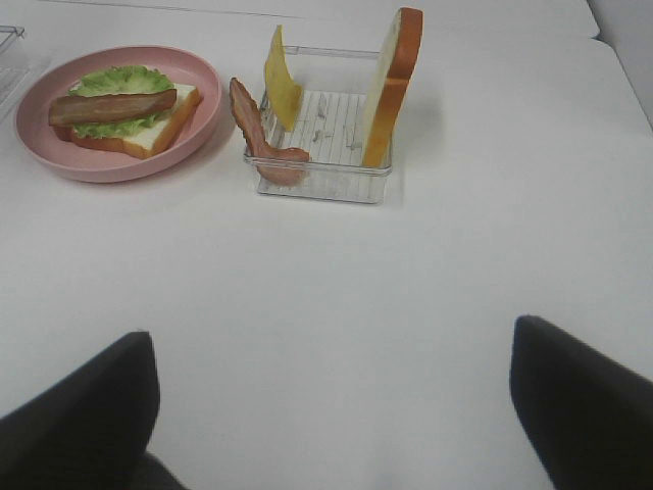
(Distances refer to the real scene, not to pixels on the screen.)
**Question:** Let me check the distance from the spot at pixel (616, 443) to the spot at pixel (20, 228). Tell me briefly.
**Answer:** I get 491mm.

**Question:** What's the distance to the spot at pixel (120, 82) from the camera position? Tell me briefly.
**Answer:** The camera is 555mm from the spot at pixel (120, 82).

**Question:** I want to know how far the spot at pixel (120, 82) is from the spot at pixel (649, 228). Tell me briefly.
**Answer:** About 543mm.

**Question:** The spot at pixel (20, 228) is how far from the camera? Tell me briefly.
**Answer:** Somewhere near 456mm.

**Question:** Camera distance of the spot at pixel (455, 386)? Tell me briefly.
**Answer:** It's roughly 363mm from the lens.

